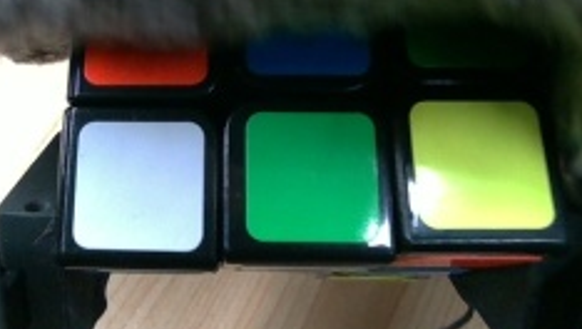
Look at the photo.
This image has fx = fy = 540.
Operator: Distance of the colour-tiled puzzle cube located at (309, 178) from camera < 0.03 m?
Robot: No.
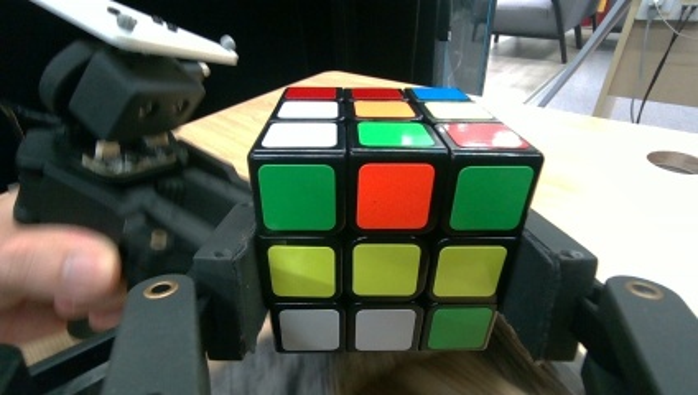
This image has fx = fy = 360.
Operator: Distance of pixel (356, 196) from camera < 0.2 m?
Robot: Yes.
